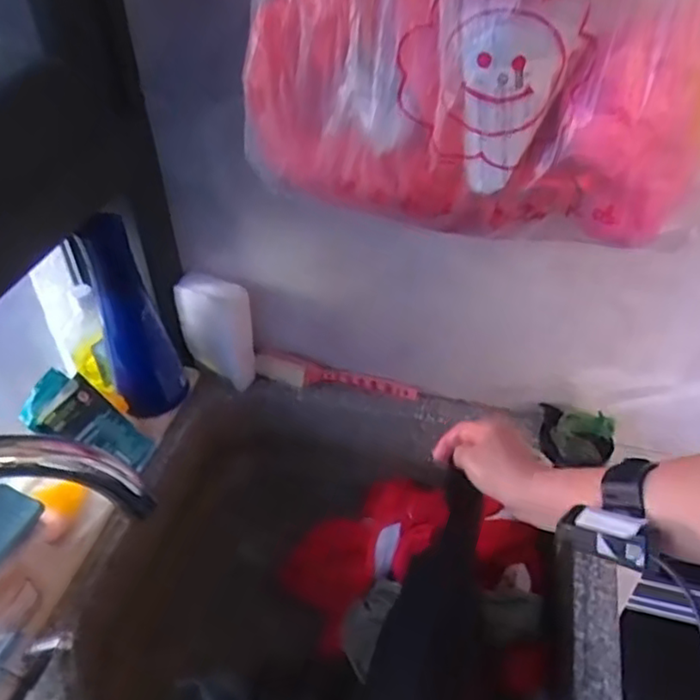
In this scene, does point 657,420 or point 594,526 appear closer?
point 594,526

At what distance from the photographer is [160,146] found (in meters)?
0.70

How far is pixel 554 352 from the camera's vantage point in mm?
756

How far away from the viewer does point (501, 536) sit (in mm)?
763

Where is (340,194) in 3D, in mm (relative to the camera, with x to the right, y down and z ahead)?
(-7, -117, 489)

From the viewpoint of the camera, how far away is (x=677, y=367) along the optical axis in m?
0.73

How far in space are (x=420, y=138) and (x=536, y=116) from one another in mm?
73

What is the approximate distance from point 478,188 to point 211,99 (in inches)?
12.44

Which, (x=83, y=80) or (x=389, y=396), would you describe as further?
(x=389, y=396)

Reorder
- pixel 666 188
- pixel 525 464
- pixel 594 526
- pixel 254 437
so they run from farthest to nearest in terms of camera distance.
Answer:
pixel 254 437
pixel 525 464
pixel 594 526
pixel 666 188

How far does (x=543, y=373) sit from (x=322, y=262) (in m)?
0.30

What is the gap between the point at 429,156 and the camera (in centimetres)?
43.0

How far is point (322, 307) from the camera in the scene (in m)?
0.83

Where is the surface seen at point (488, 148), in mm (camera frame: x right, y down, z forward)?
(89, -130, 419)

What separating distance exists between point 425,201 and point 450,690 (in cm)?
50.9

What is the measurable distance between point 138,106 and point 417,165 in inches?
15.13

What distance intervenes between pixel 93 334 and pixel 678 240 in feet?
2.09

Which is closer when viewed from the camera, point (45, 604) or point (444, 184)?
point (444, 184)

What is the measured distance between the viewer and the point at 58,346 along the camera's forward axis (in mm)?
973

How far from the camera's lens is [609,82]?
0.38 metres

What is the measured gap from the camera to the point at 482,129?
0.41 meters

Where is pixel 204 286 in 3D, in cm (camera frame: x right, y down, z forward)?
(-17.9, -7.8, 79.8)

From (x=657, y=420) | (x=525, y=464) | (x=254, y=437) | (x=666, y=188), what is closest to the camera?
(x=666, y=188)
